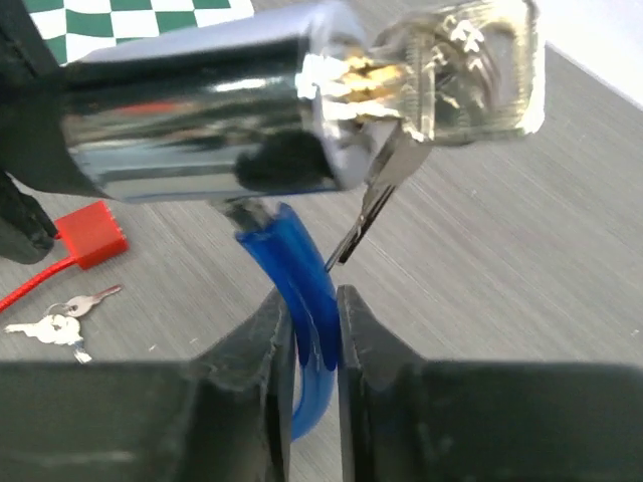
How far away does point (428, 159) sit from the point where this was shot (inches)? Approximately 14.5 in
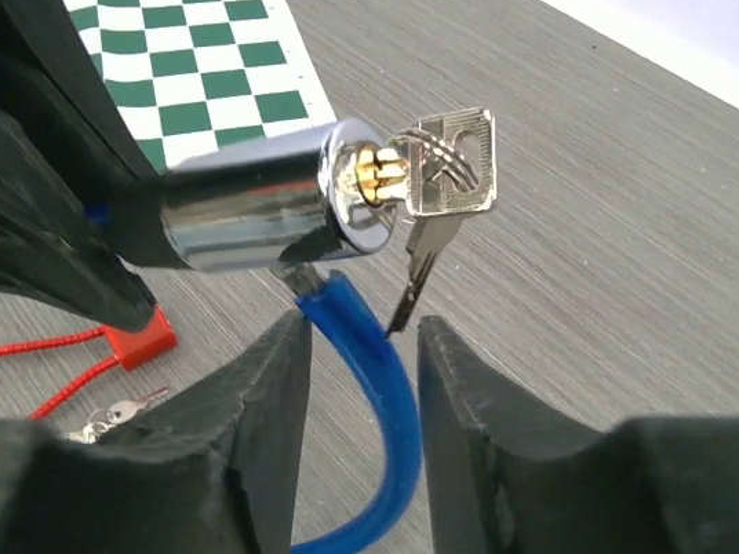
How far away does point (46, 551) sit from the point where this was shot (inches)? Approximately 1.5 in
